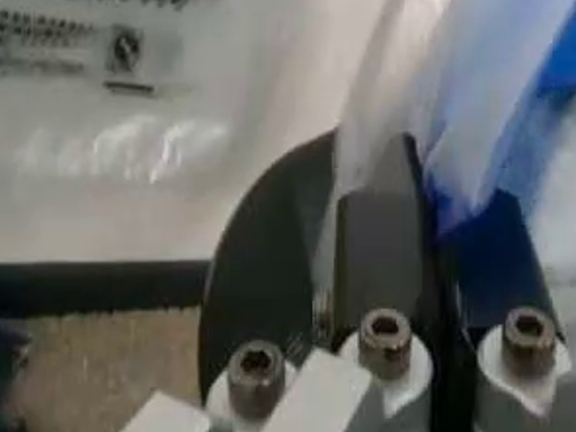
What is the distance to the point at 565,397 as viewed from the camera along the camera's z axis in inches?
3.27

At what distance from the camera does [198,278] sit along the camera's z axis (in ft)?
2.042

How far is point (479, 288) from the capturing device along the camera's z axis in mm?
107

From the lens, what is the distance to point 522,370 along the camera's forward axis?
9.3cm

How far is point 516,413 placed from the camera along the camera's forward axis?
9.1 cm

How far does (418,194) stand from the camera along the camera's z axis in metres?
0.128

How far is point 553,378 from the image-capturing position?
0.302 feet

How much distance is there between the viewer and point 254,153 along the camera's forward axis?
0.456 metres
